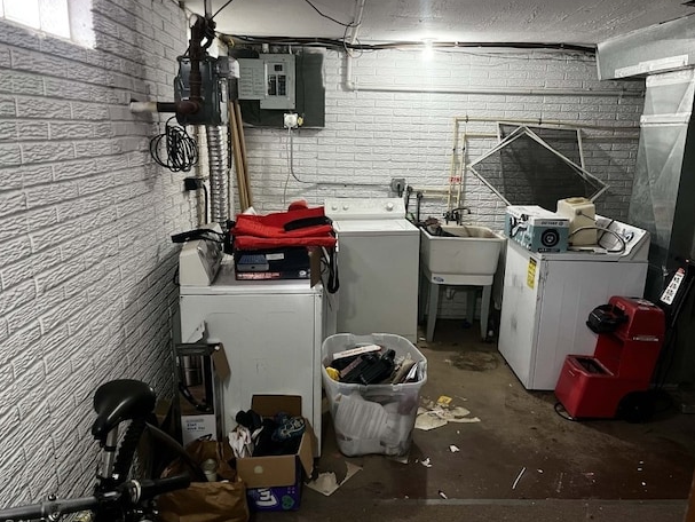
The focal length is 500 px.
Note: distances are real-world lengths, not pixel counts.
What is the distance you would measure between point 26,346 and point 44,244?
0.30 meters

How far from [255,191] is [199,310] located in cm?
214

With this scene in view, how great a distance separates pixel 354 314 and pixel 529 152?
201cm

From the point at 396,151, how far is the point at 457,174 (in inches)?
22.2

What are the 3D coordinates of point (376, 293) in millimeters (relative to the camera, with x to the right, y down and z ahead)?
(210, 240, 3647)

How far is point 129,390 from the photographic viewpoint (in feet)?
4.39

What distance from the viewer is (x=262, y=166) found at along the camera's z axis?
4.21 meters

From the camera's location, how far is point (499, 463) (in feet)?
8.42

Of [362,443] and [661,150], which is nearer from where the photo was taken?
[362,443]

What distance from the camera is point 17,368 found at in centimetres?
131

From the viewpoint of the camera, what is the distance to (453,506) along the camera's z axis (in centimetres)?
225

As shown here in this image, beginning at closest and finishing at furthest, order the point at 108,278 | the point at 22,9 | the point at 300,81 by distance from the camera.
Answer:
the point at 22,9 → the point at 108,278 → the point at 300,81

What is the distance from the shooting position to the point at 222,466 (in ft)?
6.76

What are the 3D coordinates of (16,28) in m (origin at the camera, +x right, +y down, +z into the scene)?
(-0.89, -0.63, 1.33)

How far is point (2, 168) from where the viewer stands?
1.26 meters

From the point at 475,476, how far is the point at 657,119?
255 centimetres

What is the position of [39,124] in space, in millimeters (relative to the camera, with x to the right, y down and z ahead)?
(-895, -398, 1434)

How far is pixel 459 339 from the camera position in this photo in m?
4.16

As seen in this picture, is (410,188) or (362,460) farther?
(410,188)

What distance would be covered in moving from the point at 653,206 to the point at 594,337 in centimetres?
98

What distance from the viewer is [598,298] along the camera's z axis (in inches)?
121

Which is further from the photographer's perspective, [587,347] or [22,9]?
[587,347]

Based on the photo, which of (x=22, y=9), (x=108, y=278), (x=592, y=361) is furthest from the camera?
(x=592, y=361)
